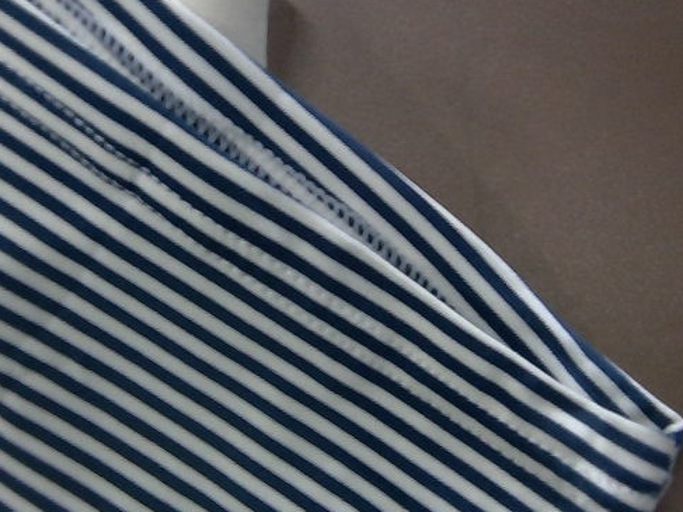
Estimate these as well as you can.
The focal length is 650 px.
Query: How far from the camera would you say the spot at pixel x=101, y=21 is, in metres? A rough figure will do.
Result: 0.14 m
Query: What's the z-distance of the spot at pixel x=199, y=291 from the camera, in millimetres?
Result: 140 mm
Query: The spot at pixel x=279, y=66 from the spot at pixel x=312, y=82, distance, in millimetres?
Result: 8 mm
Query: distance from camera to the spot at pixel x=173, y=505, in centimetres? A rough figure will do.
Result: 14 cm
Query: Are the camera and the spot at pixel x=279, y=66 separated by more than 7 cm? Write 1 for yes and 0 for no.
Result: 1
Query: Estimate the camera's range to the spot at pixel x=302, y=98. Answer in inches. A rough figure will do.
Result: 5 in
